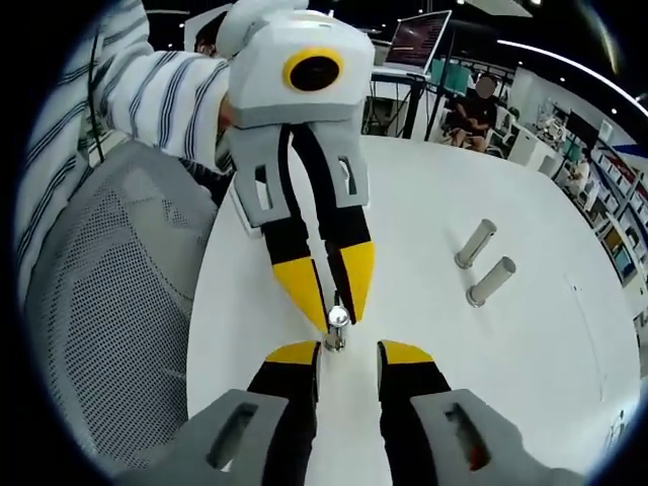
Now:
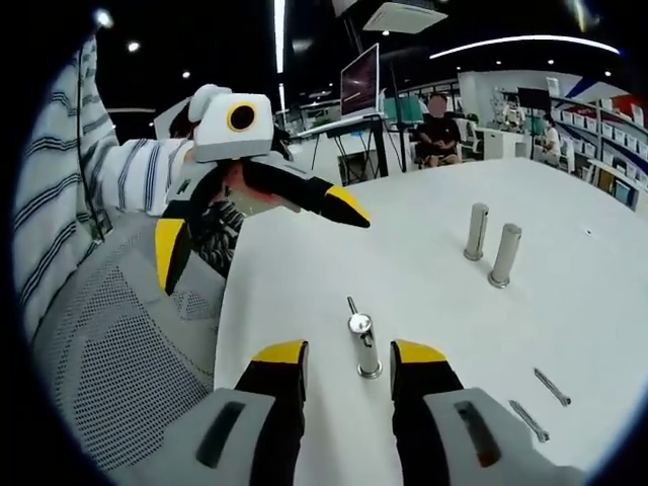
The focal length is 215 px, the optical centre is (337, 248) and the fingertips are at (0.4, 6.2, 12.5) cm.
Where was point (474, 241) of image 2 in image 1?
[469, 250]
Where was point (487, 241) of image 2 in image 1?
[481, 257]
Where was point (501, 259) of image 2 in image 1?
[486, 282]
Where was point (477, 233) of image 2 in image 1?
[475, 245]
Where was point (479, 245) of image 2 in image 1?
[472, 256]
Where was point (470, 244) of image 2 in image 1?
[464, 251]
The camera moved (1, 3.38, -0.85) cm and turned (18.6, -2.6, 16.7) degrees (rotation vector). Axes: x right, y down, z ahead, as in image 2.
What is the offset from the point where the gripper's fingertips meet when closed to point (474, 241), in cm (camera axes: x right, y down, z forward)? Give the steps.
In image 1: (469, 250)
Lens distortion: too large to triangulate
Estimated depth ≈ 20.8 cm
Right of the camera ≈ 15.5 cm
Down from the camera ≈ -0.8 cm
From the fingertips = (right, down, depth) - fingertips = (15.5, -0.8, 20.8) - (0.4, 6.2, 12.5) = (15.1, -7.0, 8.3) cm
Would closing now pinch that exact spot? no
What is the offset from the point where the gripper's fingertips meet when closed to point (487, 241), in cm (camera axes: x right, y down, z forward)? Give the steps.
In image 1: (481, 257)
Lens distortion: too large to triangulate
Estimated depth ≈ 23.8 cm
Right of the camera ≈ 20.2 cm
Down from the camera ≈ -0.9 cm
From the fingertips = (right, down, depth) - fingertips = (20.2, -0.9, 23.8) - (0.4, 6.2, 12.5) = (19.8, -7.1, 11.3) cm
Would closing now pinch that exact spot? no
